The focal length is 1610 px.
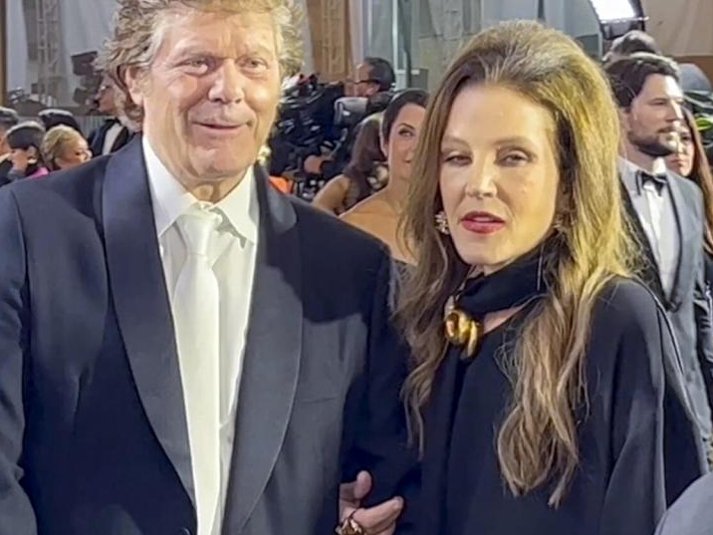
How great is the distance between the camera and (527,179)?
6.07ft

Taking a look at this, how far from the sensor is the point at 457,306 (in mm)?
1908

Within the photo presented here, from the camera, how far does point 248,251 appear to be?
1888mm

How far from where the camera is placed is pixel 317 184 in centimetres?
829

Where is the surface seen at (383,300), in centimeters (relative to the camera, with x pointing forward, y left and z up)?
(196, -3, -4)

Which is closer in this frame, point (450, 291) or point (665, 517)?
point (665, 517)

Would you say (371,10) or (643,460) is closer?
(643,460)

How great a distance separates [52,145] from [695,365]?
396 centimetres

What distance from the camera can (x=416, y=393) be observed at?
74.8 inches

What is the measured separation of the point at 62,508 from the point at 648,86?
2.95 meters

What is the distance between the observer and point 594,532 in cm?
179

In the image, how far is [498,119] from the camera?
1.86m

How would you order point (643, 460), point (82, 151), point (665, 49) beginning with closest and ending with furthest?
point (643, 460) < point (82, 151) < point (665, 49)

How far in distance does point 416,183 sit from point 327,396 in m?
0.28

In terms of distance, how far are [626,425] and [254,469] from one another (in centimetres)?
42

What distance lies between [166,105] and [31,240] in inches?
8.5

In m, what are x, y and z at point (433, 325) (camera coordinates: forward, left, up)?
(1.92, -0.09, -0.07)

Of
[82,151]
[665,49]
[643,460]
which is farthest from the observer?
[665,49]

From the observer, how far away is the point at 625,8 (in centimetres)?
859

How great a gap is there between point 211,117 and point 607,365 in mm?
521

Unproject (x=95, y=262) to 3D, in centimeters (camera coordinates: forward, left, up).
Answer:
(183, 30, 1)

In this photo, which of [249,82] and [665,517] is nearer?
[665,517]

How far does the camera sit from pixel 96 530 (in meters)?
1.79
